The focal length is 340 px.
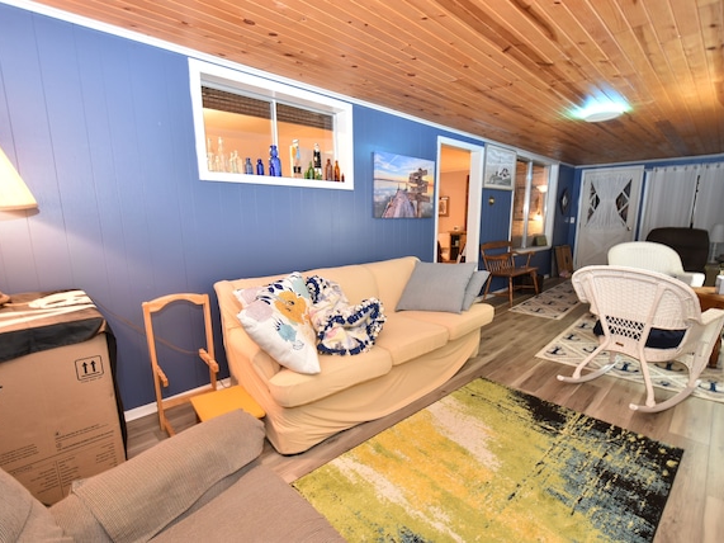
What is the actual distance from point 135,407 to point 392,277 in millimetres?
2096

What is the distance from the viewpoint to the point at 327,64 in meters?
2.28

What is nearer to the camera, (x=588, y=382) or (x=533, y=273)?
(x=588, y=382)

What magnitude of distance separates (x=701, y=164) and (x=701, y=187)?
379 millimetres

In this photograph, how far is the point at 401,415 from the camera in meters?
2.20

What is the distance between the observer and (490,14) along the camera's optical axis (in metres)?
1.68

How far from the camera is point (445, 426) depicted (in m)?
2.05

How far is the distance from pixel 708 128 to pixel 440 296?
13.0 feet

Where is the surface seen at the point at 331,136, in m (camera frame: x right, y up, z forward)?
(-0.27, 1.24, 3.10)

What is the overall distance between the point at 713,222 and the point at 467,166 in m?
4.29

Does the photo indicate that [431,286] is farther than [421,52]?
Yes

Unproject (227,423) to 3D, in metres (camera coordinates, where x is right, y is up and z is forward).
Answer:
(-0.44, -0.50, 1.13)

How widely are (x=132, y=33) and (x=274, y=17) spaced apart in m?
0.88

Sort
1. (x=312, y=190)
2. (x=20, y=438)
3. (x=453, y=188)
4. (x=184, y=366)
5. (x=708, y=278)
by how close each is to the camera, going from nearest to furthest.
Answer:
(x=20, y=438) → (x=184, y=366) → (x=312, y=190) → (x=708, y=278) → (x=453, y=188)

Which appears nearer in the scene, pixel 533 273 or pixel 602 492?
pixel 602 492

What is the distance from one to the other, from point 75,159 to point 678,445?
12.1 ft

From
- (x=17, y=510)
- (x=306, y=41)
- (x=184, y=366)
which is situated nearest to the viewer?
(x=17, y=510)

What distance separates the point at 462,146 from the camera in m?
4.18

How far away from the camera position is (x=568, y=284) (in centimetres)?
586

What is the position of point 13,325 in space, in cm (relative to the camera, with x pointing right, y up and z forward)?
(-137, -21, 136)

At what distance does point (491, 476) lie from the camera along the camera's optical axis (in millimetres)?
1657

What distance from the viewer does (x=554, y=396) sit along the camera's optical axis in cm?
237

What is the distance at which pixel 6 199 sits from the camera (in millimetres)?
1425
